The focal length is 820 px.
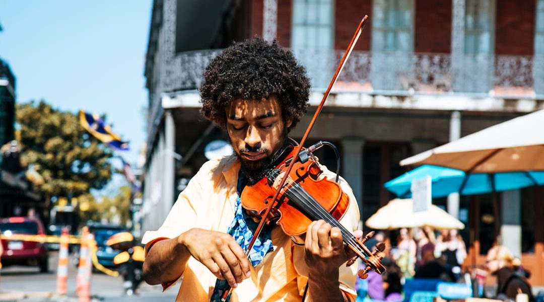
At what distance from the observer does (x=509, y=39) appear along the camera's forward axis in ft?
64.6

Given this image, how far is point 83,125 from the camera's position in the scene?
94.1 feet

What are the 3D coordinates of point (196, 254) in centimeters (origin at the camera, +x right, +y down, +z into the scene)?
(-19, 26, 205)

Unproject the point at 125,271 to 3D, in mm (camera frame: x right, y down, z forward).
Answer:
(-2857, 2337, 16047)

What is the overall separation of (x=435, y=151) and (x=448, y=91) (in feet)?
34.8

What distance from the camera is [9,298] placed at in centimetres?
1377

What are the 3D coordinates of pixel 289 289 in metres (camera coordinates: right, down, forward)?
(0.05, 0.39, 2.33)

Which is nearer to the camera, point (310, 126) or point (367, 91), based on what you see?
point (310, 126)

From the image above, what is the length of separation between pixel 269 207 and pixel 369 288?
8.78 metres

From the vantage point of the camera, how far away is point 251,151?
234 cm

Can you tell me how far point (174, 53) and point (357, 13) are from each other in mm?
4525

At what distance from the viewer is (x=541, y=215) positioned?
20172 mm

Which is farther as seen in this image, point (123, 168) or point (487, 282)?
point (123, 168)

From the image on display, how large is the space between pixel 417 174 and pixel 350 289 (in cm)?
795

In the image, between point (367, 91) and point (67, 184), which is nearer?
point (367, 91)

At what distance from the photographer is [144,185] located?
4156 centimetres

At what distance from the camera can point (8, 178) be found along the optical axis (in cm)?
4531

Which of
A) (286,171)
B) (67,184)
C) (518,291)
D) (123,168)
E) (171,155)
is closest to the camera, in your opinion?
(286,171)

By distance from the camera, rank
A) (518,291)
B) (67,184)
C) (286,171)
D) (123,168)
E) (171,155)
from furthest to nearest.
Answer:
(67,184) → (123,168) → (171,155) → (518,291) → (286,171)

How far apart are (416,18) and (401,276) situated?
8072 mm

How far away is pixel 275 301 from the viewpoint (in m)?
2.30

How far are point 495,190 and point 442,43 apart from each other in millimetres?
9817

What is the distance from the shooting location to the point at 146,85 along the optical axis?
4869 cm
